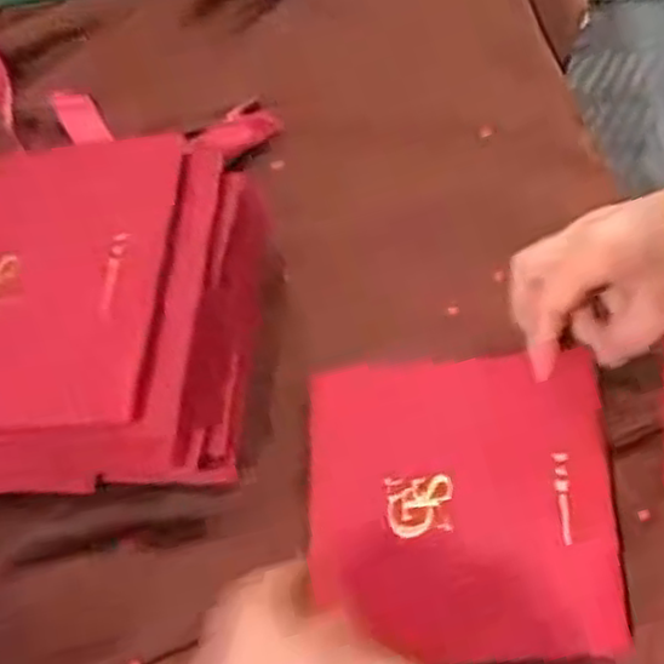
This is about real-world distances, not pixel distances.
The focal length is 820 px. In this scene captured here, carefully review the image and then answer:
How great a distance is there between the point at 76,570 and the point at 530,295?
0.815 feet

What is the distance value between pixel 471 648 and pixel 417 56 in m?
0.40

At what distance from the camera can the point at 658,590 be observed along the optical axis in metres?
0.35

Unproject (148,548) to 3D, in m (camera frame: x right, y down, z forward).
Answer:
(-0.082, 0.102, 0.408)

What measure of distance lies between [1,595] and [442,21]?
431 millimetres

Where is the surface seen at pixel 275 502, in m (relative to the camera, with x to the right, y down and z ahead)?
(-0.024, 0.085, 0.419)

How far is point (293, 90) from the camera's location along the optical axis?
569mm

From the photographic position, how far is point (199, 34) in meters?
0.53

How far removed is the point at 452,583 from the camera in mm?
358

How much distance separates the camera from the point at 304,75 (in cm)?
56.3

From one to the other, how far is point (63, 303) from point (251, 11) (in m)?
0.22

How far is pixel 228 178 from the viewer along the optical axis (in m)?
0.40

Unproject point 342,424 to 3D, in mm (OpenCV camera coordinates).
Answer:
(8, 45, 399)

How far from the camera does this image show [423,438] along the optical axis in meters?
0.39

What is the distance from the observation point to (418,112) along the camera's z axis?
0.58 m

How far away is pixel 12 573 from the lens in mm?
412
